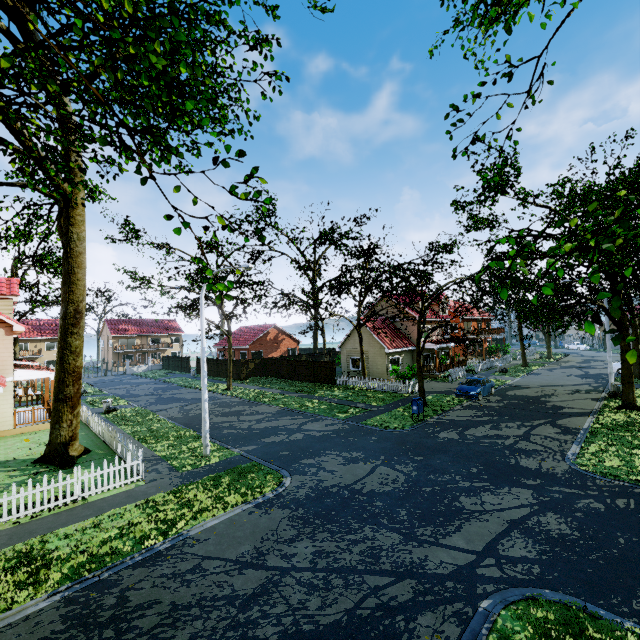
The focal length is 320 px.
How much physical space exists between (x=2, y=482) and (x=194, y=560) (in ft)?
33.3

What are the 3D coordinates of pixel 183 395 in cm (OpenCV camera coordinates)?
(-1312, 726, 3077)

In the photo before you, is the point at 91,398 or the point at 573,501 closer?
the point at 573,501

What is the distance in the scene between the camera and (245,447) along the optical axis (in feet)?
51.5

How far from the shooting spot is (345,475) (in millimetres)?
12148

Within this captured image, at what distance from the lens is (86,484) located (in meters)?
11.1

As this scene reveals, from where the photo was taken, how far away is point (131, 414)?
75.6 ft

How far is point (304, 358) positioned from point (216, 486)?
110ft

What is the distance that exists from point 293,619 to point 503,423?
1578 cm

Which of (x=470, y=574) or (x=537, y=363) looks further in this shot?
(x=537, y=363)

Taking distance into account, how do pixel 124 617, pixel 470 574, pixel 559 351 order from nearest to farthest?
pixel 124 617 → pixel 470 574 → pixel 559 351

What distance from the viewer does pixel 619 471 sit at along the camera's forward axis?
37.6ft

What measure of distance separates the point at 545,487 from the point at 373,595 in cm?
756

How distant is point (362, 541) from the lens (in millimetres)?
8297

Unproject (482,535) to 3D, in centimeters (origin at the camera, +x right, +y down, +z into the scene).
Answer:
(423, 561, 833)

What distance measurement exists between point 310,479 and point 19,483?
1113cm

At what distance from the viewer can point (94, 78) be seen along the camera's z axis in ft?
49.6

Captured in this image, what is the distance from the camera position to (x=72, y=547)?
8.48 meters

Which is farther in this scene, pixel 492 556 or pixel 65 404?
pixel 65 404

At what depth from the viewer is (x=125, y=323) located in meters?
64.8

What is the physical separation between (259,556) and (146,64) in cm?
1037

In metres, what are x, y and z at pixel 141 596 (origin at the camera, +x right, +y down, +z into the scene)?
(-3.81, 5.90, 6.83)

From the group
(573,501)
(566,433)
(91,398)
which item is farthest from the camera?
(91,398)
